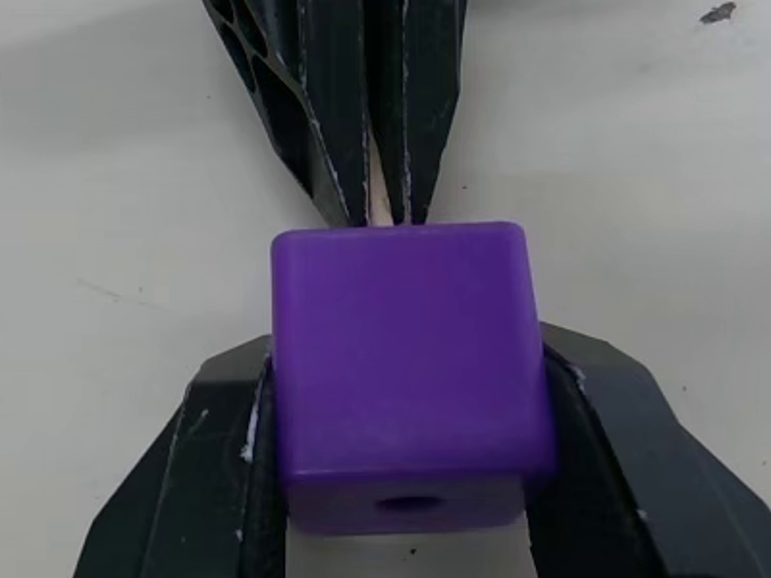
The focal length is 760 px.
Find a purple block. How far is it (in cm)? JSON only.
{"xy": [407, 340], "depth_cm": 7.8}
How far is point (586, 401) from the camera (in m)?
0.072
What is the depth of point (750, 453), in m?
0.095
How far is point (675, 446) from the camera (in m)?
0.066
